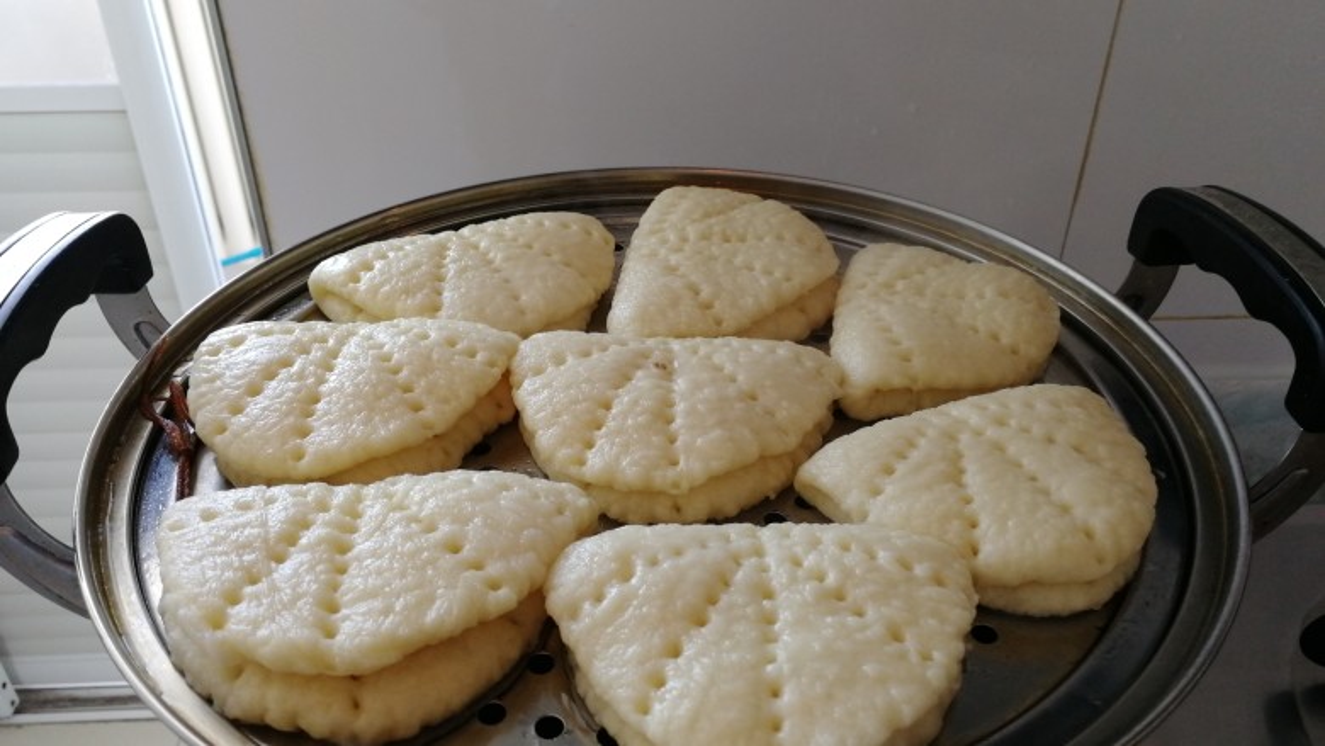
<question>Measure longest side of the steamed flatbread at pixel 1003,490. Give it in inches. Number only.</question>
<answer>3.7</answer>
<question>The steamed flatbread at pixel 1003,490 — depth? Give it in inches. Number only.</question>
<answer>15.2</answer>
